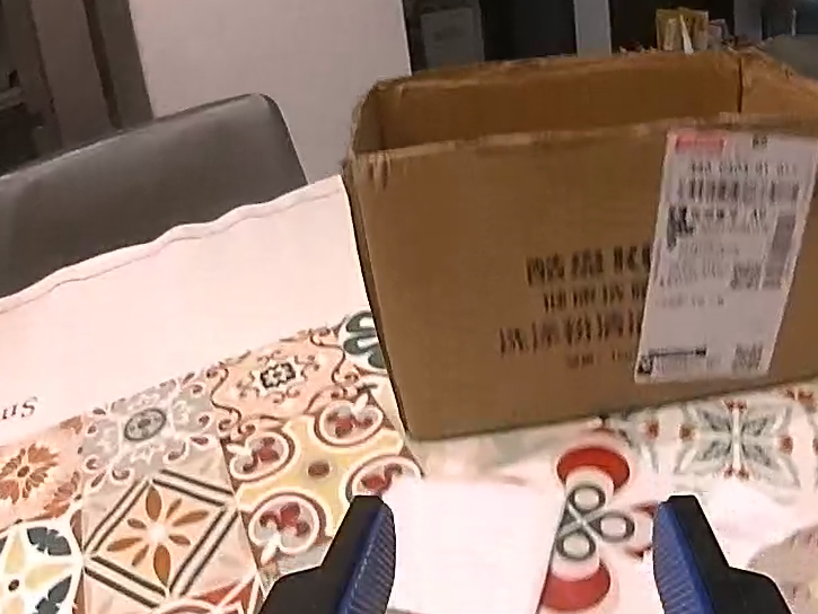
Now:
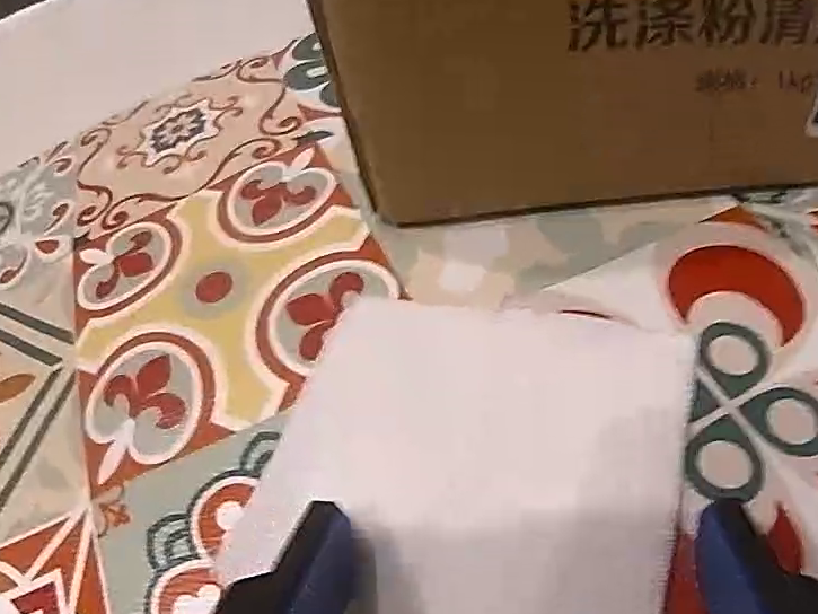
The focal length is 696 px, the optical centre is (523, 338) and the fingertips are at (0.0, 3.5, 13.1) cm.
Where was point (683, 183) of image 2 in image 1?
[570, 412]
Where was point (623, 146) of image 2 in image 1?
[533, 396]
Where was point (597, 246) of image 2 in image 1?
[520, 450]
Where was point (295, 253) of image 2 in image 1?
[363, 453]
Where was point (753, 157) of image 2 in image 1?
[608, 395]
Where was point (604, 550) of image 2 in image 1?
[514, 580]
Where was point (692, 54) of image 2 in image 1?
[563, 349]
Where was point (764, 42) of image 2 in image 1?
[600, 338]
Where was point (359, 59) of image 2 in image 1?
[399, 361]
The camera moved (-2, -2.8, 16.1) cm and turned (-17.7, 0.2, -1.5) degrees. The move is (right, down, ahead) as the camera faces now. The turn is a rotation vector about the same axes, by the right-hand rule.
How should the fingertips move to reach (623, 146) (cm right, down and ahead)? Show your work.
Match in image 1: (533, 396)
Lens distortion: small
Without the rotation = (533, 396) rotated by (17.7, -0.2, 1.5) degrees = (532, 178)
Parallax in x = 532 - 623 = -91 px
Pixels from centre = 532 - 523 = 9 px
Depth = (focal length · move right - pixels from centre · move ahead) / parallax = (696 · (-2) - 9 · 16.1) / (-91) = (-1392 - 144.9) / (-91) = -1536.9 / (-91) = 16.9 cm
Right of the camera ≈ 2.5 cm
Down from the camera ≈ -4.8 cm
From the fingertips = (right, down, depth) - fingertips = (2.5, -4.8, 16.9) - (0.0, 3.5, 13.1) = (2.5, -8.3, 3.8) cm
Between the fingers? no
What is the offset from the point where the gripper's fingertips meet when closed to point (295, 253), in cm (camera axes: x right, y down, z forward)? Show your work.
Match in image 1: (363, 453)
Lens distortion: small
Without the rotation = (363, 453) rotated by (17.7, -0.2, 1.5) degrees = (361, 232)
Parallax in x = 361 - 295 = 66 px
Pixels from centre = 361 - 523 = -162 px
Depth = (focal length · move right - pixels from centre · move ahead) / parallax = (696 · (-2) - (-162) · 16.1) / 66 = (-1392 - (-2608.2)) / 66 = 1216.2 / 66 = 18.4 cm
Right of the camera ≈ -6.3 cm
Down from the camera ≈ -2.4 cm
From the fingertips = (right, down, depth) - fingertips = (-6.3, -2.4, 18.4) - (0.0, 3.5, 13.1) = (-6.3, -5.9, 5.3) cm
Between the fingers? no
